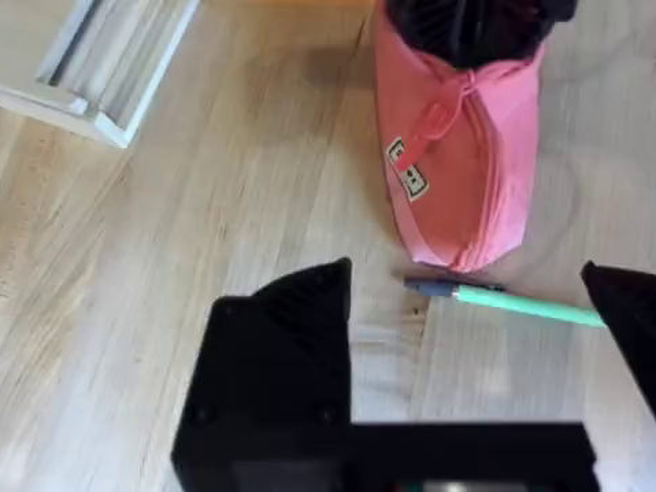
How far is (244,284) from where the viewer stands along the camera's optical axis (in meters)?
0.338

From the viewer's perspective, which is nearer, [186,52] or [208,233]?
[208,233]

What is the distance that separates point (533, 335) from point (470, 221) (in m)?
0.090

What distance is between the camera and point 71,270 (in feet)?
1.160

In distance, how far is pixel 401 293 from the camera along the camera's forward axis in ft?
1.067

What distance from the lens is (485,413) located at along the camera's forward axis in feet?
0.991

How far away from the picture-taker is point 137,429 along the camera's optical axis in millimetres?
323

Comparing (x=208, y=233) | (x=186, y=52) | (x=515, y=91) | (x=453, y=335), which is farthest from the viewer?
(x=186, y=52)

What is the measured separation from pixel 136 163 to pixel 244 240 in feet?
0.329

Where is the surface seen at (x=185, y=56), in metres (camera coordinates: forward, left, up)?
(0.384, 0.107, 0.142)

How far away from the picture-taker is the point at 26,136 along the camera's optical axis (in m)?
0.382

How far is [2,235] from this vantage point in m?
0.365

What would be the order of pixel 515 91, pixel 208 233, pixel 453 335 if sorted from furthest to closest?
1. pixel 208 233
2. pixel 453 335
3. pixel 515 91

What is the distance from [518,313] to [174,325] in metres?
0.225

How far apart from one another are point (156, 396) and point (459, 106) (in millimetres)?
257

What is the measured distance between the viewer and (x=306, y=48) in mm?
375

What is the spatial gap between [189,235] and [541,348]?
0.245m

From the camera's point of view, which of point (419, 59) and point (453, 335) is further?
point (453, 335)

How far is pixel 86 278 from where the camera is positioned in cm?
35.1

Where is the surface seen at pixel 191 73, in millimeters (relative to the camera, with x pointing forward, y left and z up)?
(380, 102, 129)

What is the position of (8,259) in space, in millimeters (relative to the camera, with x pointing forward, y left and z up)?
(361, 223, -10)

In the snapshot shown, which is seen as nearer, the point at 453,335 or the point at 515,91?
the point at 515,91

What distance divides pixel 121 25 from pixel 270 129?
12.6 centimetres
